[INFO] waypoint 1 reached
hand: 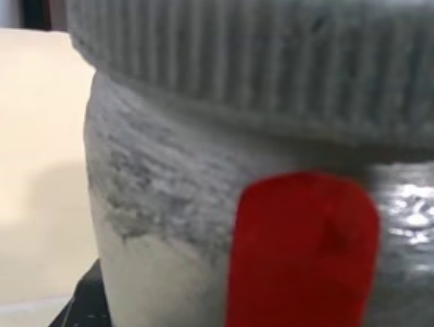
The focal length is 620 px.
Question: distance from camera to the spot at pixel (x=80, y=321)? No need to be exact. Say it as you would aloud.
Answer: three inches

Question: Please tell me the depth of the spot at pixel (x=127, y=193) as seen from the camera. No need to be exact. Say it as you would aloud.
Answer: two inches

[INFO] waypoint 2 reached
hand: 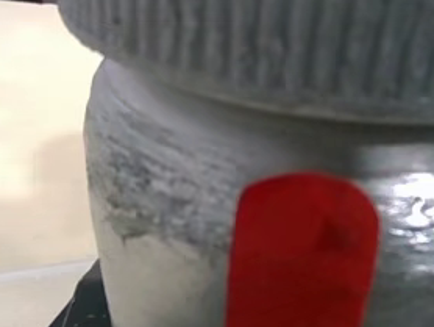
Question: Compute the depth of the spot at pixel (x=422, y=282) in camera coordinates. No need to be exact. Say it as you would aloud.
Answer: two inches

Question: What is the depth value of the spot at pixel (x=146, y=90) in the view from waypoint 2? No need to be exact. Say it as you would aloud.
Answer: two inches

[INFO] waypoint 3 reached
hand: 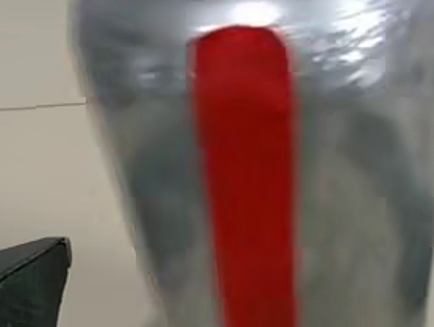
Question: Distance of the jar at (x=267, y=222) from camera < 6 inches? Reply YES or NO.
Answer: YES

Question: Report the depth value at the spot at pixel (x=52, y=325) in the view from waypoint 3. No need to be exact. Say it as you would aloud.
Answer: four inches

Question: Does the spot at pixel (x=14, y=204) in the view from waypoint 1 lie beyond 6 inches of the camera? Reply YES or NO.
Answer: YES

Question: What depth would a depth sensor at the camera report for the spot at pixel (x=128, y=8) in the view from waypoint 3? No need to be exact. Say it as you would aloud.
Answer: three inches

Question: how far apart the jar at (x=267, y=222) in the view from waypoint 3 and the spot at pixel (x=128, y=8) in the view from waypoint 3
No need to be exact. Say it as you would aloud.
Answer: one inch

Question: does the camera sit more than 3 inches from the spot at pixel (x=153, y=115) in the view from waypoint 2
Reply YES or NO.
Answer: NO

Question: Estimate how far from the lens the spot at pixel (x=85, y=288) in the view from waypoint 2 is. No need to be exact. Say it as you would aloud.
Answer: three inches

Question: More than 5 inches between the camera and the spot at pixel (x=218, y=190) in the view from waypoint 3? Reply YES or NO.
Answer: NO

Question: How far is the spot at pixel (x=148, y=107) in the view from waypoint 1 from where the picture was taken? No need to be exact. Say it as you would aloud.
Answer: two inches

